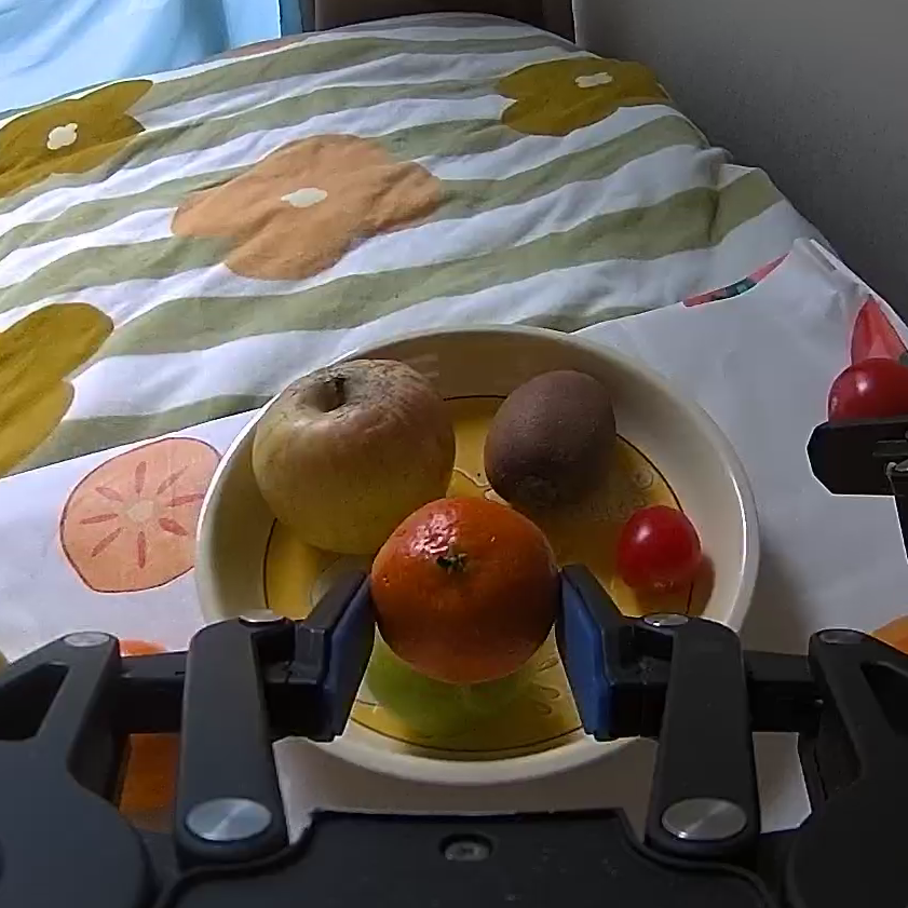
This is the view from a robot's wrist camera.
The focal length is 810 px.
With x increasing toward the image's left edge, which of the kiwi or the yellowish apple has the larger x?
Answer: the yellowish apple
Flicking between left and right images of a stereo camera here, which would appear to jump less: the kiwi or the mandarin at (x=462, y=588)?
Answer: the kiwi
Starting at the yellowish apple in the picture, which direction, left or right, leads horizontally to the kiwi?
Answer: right
